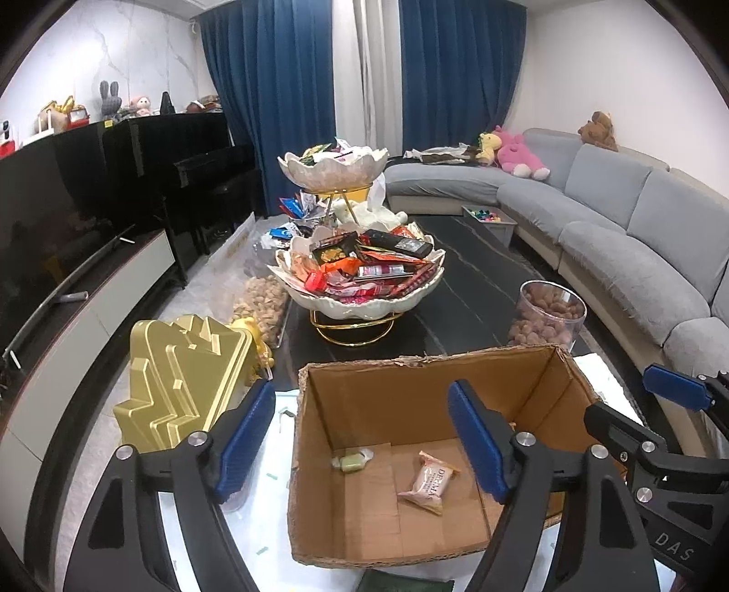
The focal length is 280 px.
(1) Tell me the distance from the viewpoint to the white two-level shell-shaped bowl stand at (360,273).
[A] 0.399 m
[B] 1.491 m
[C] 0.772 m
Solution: [A]
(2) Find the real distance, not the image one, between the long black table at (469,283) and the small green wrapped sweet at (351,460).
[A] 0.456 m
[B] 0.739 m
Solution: [A]
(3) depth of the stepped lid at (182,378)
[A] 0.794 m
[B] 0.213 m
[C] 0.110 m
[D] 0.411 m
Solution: [B]
